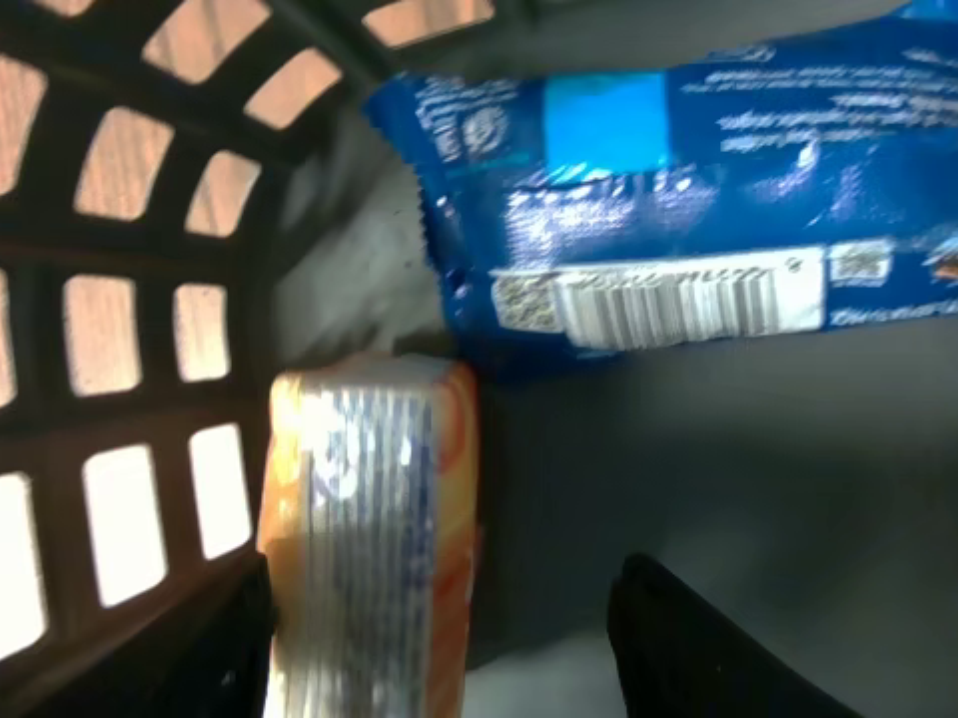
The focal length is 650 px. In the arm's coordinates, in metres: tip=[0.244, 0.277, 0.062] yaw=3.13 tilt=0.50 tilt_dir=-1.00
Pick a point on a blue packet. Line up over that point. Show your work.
Blue packet: pixel (733, 178)
Going straight down, the gripper lands at: (431, 590)
Error right in the image ≈ 0.040 m
Error up in the image ≈ 0.058 m
Image right, in the arm's axes = (cos(yaw), sin(yaw)) = (cos(3.13), sin(3.13)) = (-1.000, 0.012)
Image up, in the arm's axes = (-sin(yaw), cos(yaw)) = (-0.012, -1.000)
Move = error right * image right + error up * image up = 0.040 * (-1.000, 0.012) + 0.058 * (-0.012, -1.000) = (-0.041, -0.058) m
Goal = tip + move = (0.244, 0.277) + (-0.041, -0.058) = (0.203, 0.219) m
Distance to move = sqrt((-0.041)^2 + (-0.058)^2) = 0.071 m
Lined up before the move (within 0.02 m)? 0.071 >= 0.02, so no
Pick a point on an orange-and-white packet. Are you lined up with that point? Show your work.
Orange-and-white packet: pixel (374, 539)
Going straight down, the gripper lands at: (431, 590)
Error right in the image ≈ -0.007 m
Error up in the image ≈ 0.008 m
Image right, in the arm's axes = (cos(yaw), sin(yaw)) = (cos(3.13), sin(3.13)) = (-1.000, 0.012)
Image up, in the arm's axes = (-sin(yaw), cos(yaw)) = (-0.012, -1.000)
Move = error right * image right + error up * image up = -0.007 * (-1.000, 0.012) + 0.008 * (-0.012, -1.000) = (0.007, -0.008) m
Goal = tip + move = (0.244, 0.277) + (0.007, -0.008) = (0.251, 0.269) m
Distance to move = sqrt(0.007^2 + (-0.008)^2) = 0.011 m
Lined up (within 0.02 m)? 0.011 < 0.02, so yes
